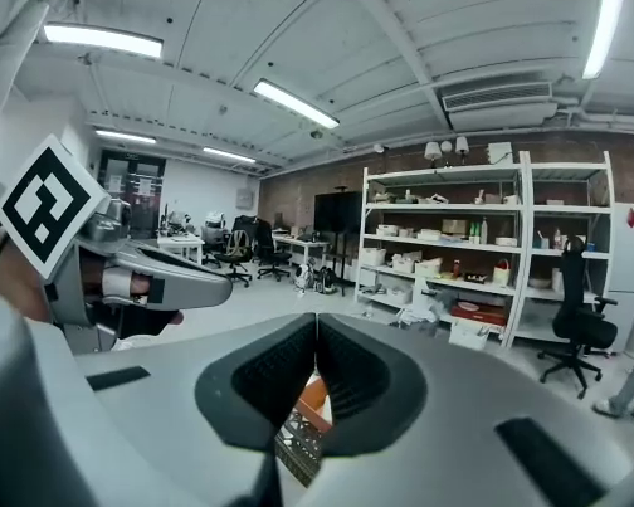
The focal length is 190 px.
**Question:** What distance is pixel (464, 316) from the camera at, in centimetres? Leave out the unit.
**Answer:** 166.0

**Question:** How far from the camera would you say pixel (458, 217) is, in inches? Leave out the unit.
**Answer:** 78.1

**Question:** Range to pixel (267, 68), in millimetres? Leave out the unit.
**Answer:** 1381

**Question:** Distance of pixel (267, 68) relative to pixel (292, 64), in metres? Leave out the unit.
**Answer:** 0.286

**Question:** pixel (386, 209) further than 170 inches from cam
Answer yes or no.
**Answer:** no

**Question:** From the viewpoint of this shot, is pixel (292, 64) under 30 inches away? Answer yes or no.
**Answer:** no

